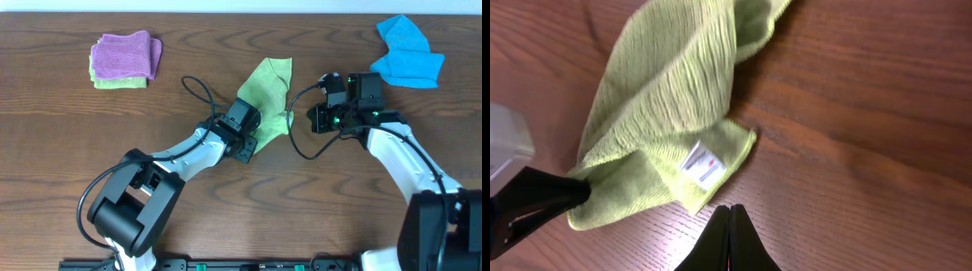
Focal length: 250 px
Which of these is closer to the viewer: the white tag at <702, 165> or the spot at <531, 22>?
the white tag at <702, 165>

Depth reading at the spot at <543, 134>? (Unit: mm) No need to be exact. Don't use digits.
two hundred seventy-one millimetres

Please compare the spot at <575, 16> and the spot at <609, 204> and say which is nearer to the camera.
the spot at <609, 204>

